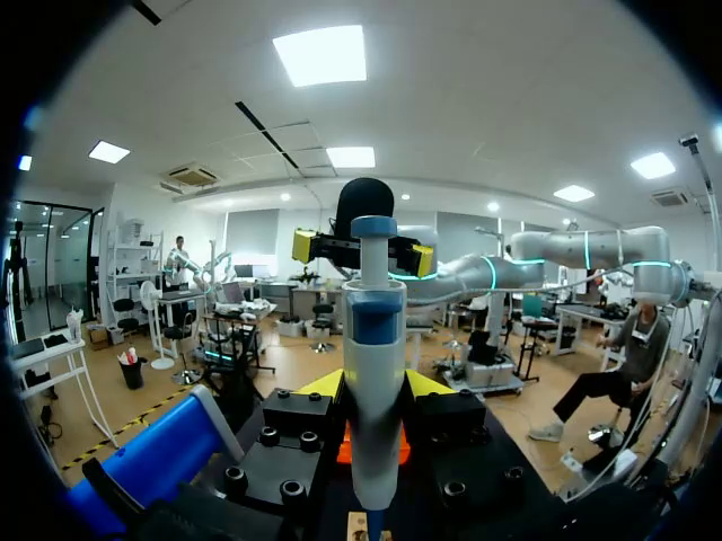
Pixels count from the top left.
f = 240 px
### For my depth test, please say which of the spot at pixel column 223, row 407 and the spot at pixel column 276, row 363 is the farther object. Answer in a sentence.
Of the spot at pixel column 223, row 407 and the spot at pixel column 276, row 363, the one sitting further away is the spot at pixel column 276, row 363.

### Let me know the depth of the spot at pixel column 502, row 360. In meters, please. Answer in a sentence.
From the lens, the spot at pixel column 502, row 360 is about 2.03 m away.

### Given the spot at pixel column 568, row 331 and the spot at pixel column 261, row 211, return the one closer to the camera. Answer in a sentence.
Of the spot at pixel column 568, row 331 and the spot at pixel column 261, row 211, the camera is closer to the spot at pixel column 568, row 331.

### From the camera's point of view, which is nearer: the spot at pixel column 454, row 372 or the spot at pixel column 556, row 271? Answer in a sentence.
Of the spot at pixel column 454, row 372 and the spot at pixel column 556, row 271, the lower depth value goes to the spot at pixel column 454, row 372.

